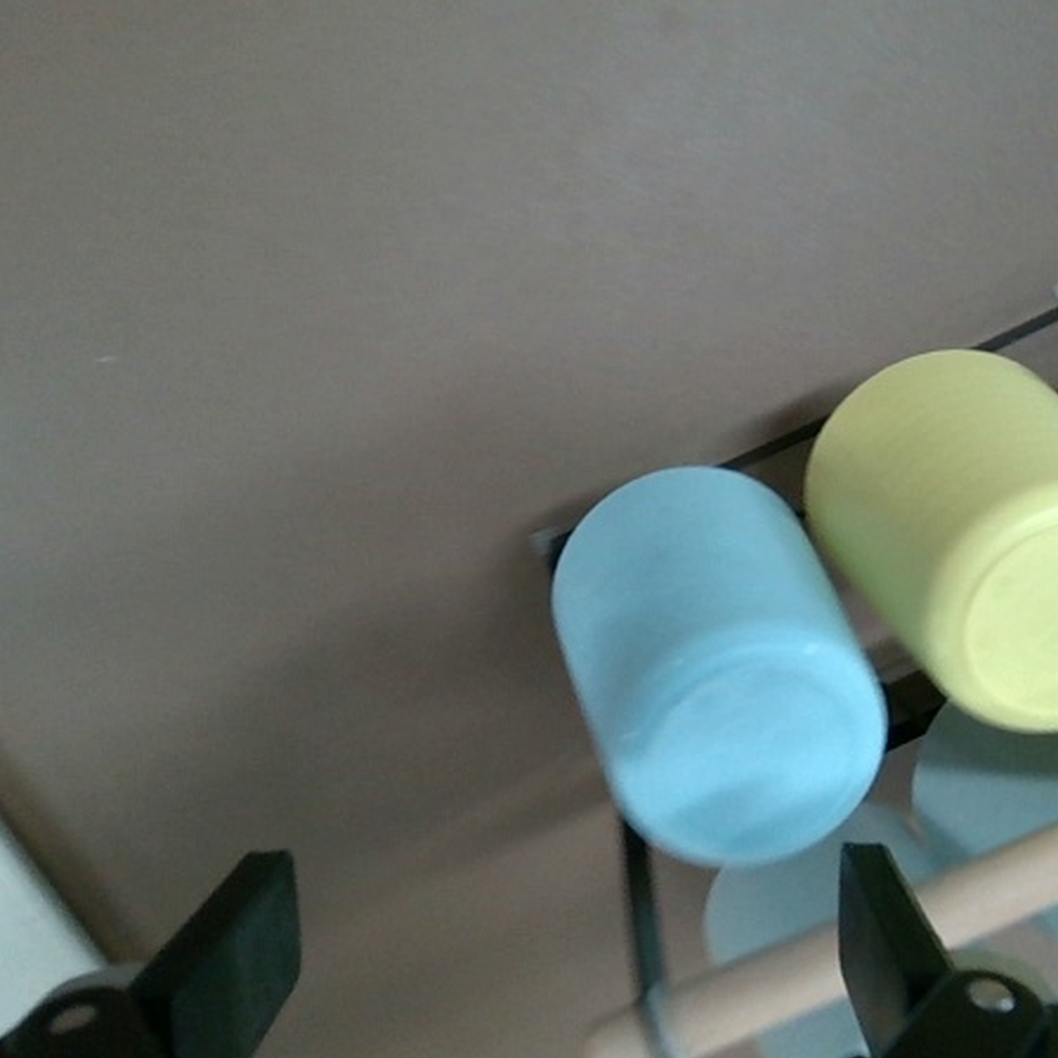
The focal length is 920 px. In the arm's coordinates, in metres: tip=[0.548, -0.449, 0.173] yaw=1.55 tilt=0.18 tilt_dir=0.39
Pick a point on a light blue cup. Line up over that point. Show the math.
Light blue cup: at (730, 697)
Going straight down, the gripper lands at: (566, 562)
Offset right in the picture ≈ 0.033 m
Offset up in the picture ≈ 0.019 m (measured parallel to the ground, though from here the point appears below the landing spot)
Picture right, in the arm's axes = (cos(yaw), sin(yaw)) = (cos(1.55), sin(1.55)) = (0.021, 1.000)
Picture up, in the arm's axes = (-sin(yaw), cos(yaw)) = (-1.000, 0.021)
Move = offset right × picture right + offset up × picture up = 0.033 × (0.021, 1.000) + 0.019 × (-1.000, 0.021) = (-0.018, 0.033) m
Target = tip + move = (0.548, -0.449) + (-0.018, 0.033) = (0.530, -0.416) m
Length of the move = √((-0.018)² + 0.033²) = 0.038 m
Lined up to begin with (within 0.02 m)? 0.038 ≥ 0.02, so no
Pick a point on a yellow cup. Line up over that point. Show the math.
Yellow cup: at (1030, 567)
Going straight down, the gripper lands at: (566, 562)
Offset right in the picture ≈ 0.092 m
Offset up in the picture ≈ 0.045 m
Picture right, in the arm's axes = (cos(yaw), sin(yaw)) = (cos(1.55), sin(1.55)) = (0.021, 1.000)
Picture up, in the arm's axes = (-sin(yaw), cos(yaw)) = (-1.000, 0.021)
Move = offset right × picture right + offset up × picture up = 0.092 × (0.021, 1.000) + 0.045 × (-1.000, 0.021) = (-0.043, 0.093) m
Target = tip + move = (0.548, -0.449) + (-0.043, 0.093) = (0.505, -0.356) m
Length of the move = √((-0.043)² + 0.093²) = 0.102 m
Lined up to begin with (within 0.02 m)? 0.102 ≥ 0.02, so no
